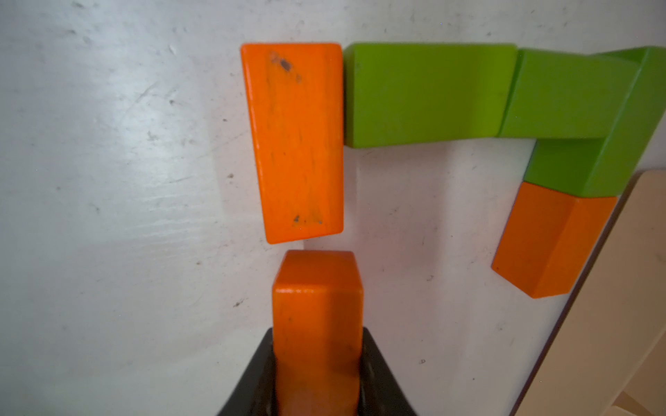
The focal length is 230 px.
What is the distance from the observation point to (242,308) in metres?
0.129

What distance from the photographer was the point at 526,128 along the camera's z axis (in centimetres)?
9.4

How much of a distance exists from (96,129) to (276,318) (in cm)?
9.3

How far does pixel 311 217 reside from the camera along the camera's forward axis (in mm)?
86

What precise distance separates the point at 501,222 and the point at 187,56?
18.9 centimetres

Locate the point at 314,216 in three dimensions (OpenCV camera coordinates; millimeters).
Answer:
(-3, 3, 86)

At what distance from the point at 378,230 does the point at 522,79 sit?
84 mm

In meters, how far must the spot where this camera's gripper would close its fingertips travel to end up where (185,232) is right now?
0.076

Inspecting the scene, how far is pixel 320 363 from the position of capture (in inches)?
3.17

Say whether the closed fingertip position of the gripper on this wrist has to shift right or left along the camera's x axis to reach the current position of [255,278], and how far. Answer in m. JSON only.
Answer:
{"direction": "left", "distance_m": 0.036}

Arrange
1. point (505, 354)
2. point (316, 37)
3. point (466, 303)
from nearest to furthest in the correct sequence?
point (316, 37)
point (466, 303)
point (505, 354)

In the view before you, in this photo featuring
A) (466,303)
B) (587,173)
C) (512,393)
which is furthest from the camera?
(512,393)

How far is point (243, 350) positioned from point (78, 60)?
14.6cm

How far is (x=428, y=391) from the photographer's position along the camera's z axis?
20.3cm

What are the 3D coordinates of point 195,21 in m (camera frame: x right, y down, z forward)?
(-0.045, -0.061, 0.083)

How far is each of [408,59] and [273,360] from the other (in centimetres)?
10.3

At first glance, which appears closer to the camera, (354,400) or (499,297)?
(354,400)

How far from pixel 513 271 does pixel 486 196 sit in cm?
5.1

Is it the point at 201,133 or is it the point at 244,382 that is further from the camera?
the point at 201,133

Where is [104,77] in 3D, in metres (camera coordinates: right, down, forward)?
(-0.077, -0.043, 0.082)

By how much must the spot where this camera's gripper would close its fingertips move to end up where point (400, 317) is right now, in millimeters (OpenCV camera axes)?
(53, 20, 66)

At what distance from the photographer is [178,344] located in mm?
128

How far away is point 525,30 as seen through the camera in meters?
0.110

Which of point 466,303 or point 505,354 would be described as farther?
point 505,354

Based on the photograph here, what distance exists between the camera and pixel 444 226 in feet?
0.465

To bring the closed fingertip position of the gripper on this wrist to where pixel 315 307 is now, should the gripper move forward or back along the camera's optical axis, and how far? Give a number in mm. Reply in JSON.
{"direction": "back", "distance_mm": 17}

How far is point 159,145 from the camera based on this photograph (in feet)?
0.306
